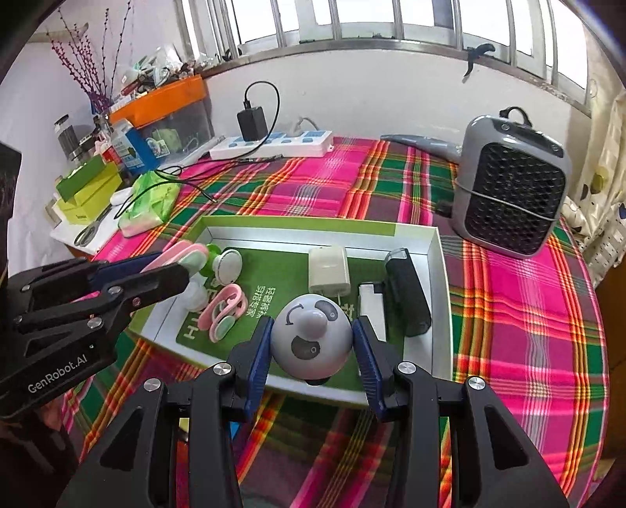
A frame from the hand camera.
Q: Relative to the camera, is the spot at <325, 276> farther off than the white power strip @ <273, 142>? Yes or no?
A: no
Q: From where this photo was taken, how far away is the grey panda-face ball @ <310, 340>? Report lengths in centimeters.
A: 10.2 centimeters
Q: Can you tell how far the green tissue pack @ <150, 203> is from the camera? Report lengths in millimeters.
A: 297 millimeters
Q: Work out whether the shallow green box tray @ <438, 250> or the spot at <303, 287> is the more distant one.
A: the spot at <303, 287>
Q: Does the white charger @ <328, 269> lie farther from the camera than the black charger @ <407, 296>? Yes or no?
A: yes
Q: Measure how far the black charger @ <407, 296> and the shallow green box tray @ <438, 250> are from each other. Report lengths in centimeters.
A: 5.1 centimeters
